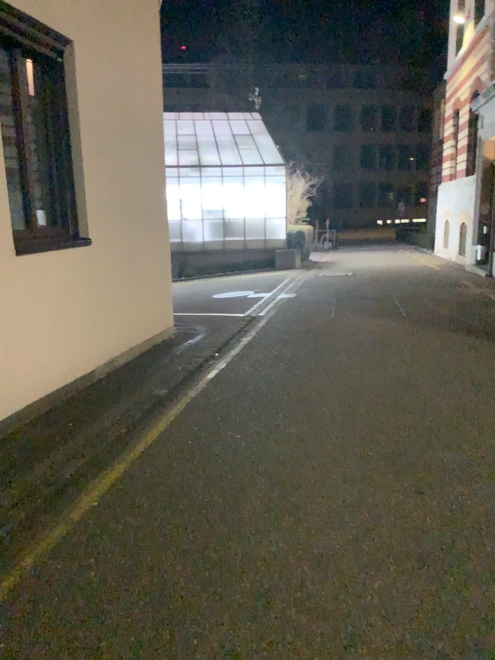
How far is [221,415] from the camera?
4332 millimetres

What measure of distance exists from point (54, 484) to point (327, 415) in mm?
2045

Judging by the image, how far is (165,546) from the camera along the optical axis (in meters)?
2.60

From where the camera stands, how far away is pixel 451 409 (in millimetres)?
4219

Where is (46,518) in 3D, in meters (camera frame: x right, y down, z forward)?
(-1.06, 1.04, 2.90)

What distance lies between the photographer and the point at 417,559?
7.87 ft

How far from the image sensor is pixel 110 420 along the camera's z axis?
4246 millimetres

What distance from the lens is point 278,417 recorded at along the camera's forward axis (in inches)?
167

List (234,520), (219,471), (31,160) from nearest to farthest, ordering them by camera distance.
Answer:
(234,520) < (219,471) < (31,160)

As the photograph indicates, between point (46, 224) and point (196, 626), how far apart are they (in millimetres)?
3686

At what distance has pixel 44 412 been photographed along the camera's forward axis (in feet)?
14.1

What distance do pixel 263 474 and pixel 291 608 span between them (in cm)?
118

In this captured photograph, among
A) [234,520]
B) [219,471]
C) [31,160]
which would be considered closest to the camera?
[234,520]

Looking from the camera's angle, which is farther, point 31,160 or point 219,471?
point 31,160

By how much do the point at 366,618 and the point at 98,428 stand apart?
258 centimetres

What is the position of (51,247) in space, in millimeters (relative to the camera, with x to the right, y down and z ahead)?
(-1620, -625, 4551)

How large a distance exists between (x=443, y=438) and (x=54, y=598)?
8.47 ft

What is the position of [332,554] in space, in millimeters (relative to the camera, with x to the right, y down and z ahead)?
(388, 1044, 2467)

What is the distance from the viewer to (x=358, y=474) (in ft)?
10.6

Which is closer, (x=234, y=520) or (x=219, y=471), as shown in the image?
(x=234, y=520)

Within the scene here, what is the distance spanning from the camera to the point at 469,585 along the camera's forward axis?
2.24 meters

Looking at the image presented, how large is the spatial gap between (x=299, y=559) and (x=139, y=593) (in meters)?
0.70
